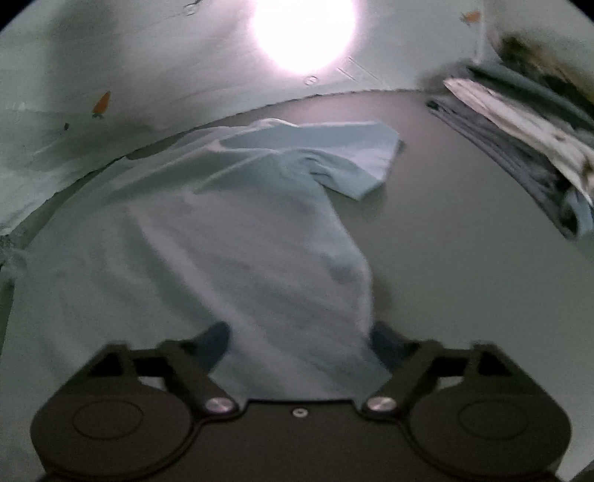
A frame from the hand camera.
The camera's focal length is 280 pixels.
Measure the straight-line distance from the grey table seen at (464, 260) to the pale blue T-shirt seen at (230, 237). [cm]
about 22.2 cm
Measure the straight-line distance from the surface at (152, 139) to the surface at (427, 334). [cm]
about 63.5 cm
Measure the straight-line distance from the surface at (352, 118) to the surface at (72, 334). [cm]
about 51.4 cm
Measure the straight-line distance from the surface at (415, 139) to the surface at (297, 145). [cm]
about 17.2 cm
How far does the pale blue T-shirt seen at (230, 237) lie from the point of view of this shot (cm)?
about 27.1 cm
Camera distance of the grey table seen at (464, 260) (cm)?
about 21.2 cm
